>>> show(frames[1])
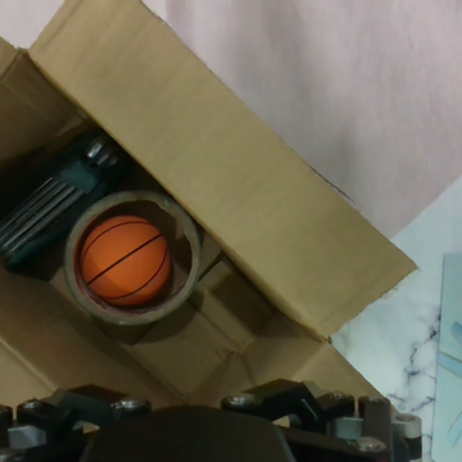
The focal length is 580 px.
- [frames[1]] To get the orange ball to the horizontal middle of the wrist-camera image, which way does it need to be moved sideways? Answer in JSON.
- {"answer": "right"}
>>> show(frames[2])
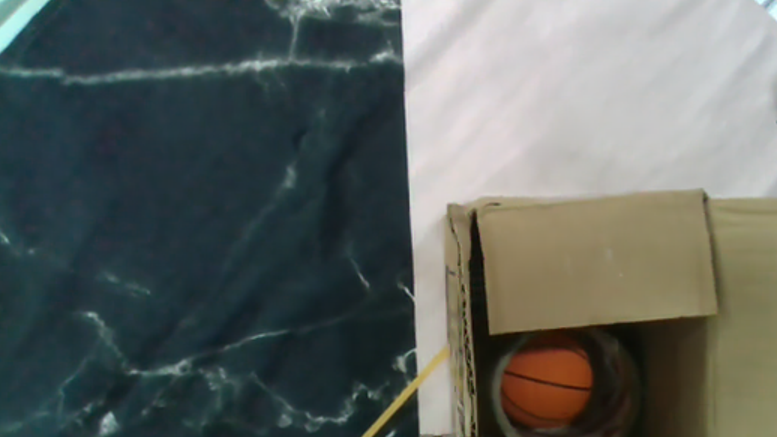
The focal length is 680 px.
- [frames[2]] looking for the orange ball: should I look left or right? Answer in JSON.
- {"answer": "right"}
